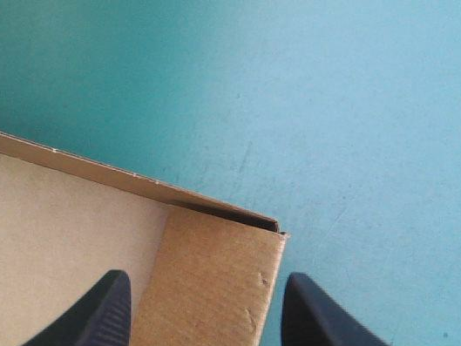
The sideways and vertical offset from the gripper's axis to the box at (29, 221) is 132 millimetres to the left and 65 millimetres down.
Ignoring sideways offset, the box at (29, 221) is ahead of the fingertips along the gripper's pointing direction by 193 millimetres.
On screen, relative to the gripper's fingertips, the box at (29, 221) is higher.
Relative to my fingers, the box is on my left.
